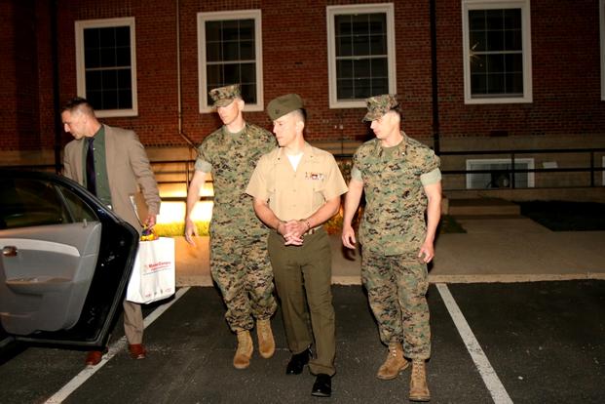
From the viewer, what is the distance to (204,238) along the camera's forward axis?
989cm

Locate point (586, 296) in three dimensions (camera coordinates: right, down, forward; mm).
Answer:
(3059, 1014, 6113)

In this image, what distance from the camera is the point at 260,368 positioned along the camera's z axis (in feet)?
14.3

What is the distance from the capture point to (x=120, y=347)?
492cm

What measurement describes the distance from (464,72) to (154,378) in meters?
12.1

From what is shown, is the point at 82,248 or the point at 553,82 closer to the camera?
the point at 82,248

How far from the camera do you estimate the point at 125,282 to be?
13.2 feet

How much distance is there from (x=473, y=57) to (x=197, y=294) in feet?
34.9

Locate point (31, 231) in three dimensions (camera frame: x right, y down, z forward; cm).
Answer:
(-178, 20, 373)

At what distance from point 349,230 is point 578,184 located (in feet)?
38.1

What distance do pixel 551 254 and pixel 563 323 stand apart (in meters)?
2.84

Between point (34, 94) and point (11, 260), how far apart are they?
1282 cm

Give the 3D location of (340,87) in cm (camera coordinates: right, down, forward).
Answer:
(96, -291, 1439)

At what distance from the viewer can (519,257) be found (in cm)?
776

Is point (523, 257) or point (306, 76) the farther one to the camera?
point (306, 76)

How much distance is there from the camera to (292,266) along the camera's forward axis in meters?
4.04

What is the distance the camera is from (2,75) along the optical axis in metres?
14.2

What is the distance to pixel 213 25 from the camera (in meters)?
14.7

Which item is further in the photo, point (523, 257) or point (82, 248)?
point (523, 257)

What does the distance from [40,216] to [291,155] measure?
9465 millimetres

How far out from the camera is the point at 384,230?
385cm

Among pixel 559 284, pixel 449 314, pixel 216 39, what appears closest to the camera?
pixel 449 314

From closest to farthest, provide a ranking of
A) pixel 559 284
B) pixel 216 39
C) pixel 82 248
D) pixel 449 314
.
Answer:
pixel 82 248 → pixel 449 314 → pixel 559 284 → pixel 216 39
